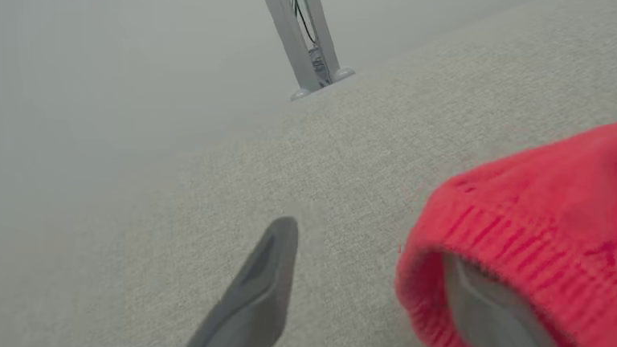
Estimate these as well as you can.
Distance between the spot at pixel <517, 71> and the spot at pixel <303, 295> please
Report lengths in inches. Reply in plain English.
7.9 in
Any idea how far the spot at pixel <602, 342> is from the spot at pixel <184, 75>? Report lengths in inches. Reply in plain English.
It's about 22.8 in.
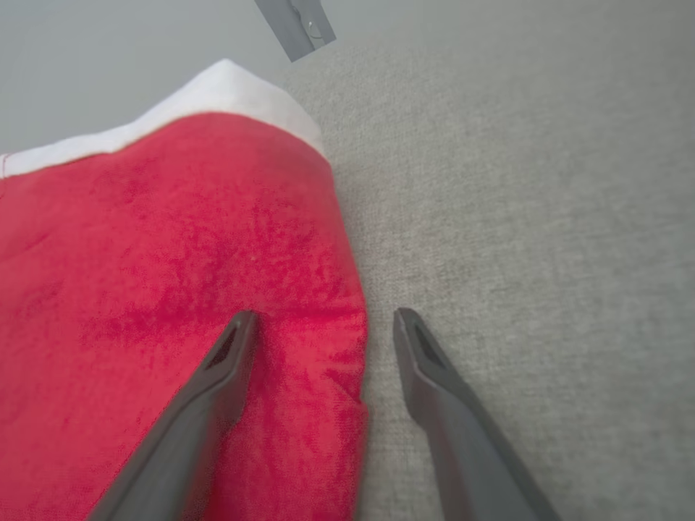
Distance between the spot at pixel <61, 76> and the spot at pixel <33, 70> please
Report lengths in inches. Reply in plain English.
1.9 in
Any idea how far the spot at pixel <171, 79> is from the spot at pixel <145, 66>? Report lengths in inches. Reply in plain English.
It's about 1.6 in.
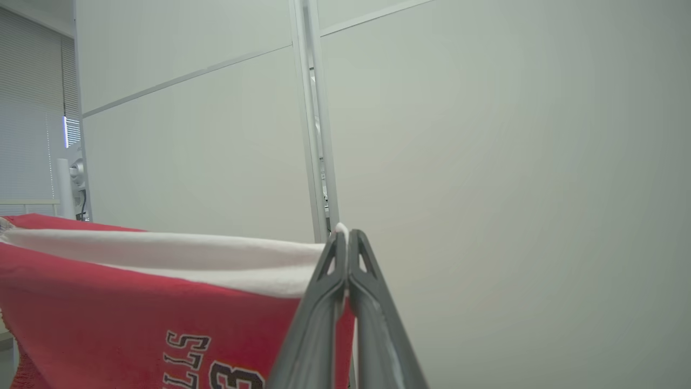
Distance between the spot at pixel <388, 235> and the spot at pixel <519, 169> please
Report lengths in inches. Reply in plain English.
13.1 in
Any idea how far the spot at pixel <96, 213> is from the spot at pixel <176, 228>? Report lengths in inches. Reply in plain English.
It's about 18.3 in.
